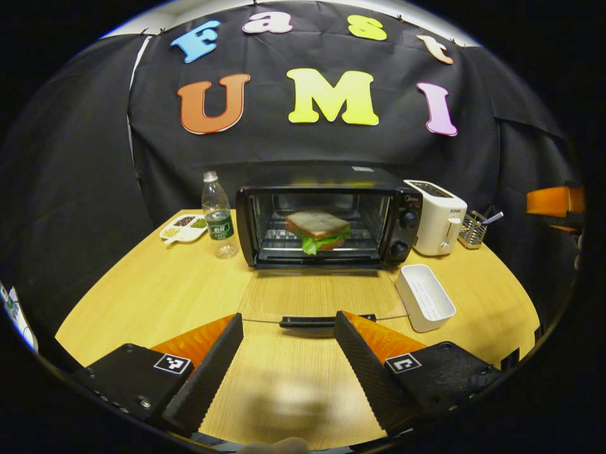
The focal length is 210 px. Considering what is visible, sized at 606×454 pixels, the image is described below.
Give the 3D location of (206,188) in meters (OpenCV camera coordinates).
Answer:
(-0.191, -0.088, 0.361)

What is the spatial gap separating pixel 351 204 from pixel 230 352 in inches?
19.79

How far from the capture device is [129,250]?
62.7cm

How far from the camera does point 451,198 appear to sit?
1.261ft

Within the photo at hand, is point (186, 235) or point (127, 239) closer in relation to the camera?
point (186, 235)

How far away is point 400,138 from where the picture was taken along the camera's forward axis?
2.118ft

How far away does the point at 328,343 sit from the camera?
0.242m

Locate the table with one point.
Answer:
[168,291]

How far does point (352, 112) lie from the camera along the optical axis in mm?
614

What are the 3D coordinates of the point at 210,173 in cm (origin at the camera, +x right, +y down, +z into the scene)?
(-18.0, -12.2, 35.3)

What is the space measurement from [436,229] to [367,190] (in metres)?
0.219

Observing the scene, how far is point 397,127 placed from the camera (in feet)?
2.059

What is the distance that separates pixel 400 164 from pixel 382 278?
0.557m

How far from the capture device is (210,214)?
0.376 metres

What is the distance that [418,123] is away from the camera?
0.610 meters

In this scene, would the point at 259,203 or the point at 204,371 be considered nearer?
the point at 204,371

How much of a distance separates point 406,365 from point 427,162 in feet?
2.815

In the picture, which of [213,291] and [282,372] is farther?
[213,291]
